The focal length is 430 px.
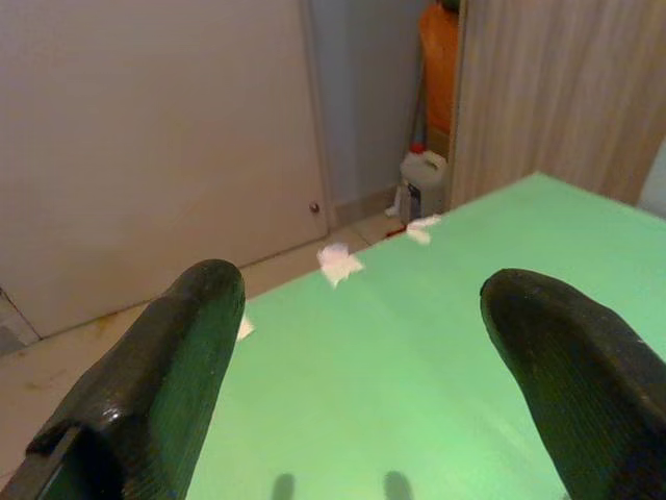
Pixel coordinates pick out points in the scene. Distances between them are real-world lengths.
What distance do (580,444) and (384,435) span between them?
0.879ft

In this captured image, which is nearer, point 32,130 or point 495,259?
point 495,259

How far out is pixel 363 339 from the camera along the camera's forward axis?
0.393 metres

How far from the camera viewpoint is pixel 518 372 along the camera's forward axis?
0.089m

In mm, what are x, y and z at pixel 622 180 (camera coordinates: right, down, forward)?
(464, -113, 688)

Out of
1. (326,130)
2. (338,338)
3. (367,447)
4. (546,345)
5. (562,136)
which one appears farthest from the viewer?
(326,130)

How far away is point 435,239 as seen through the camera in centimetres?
50.1

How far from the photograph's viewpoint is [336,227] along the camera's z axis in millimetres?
1310

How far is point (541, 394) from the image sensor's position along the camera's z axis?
0.266 feet

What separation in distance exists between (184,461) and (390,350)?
12.67 inches

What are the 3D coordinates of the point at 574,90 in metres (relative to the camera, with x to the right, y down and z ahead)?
(0.395, -0.266, 0.704)

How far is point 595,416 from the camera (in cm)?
6.6

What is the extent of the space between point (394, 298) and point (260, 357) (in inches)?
5.67

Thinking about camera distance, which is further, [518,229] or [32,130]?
[32,130]

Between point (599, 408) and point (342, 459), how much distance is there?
0.273m

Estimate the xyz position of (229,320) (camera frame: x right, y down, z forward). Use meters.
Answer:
(-0.024, 0.016, 0.096)

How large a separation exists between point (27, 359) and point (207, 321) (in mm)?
1199

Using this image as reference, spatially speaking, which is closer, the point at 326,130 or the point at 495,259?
the point at 495,259

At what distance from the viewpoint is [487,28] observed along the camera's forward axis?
0.816m

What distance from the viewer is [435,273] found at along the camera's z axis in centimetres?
45.4

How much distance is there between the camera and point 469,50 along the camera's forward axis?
34.21 inches

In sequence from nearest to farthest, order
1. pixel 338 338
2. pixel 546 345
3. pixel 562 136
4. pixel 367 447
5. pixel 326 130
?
pixel 546 345, pixel 367 447, pixel 338 338, pixel 562 136, pixel 326 130

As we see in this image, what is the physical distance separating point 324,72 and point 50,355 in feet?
3.120
